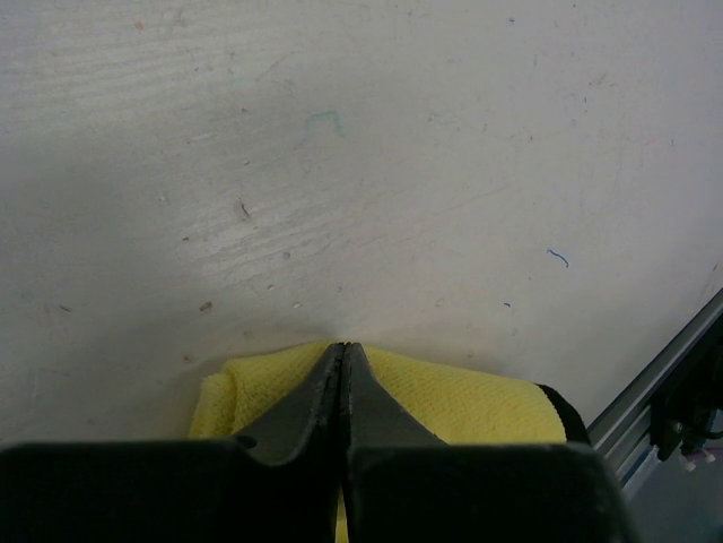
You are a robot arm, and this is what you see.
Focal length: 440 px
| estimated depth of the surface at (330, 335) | 15.1 centimeters. |
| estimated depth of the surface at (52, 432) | 10.8 centimeters. |
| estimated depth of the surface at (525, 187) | 19.9 centimeters. |
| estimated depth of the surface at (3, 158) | 9.2 centimeters. |
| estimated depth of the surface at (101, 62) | 9.9 centimeters. |
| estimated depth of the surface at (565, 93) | 20.2 centimeters. |
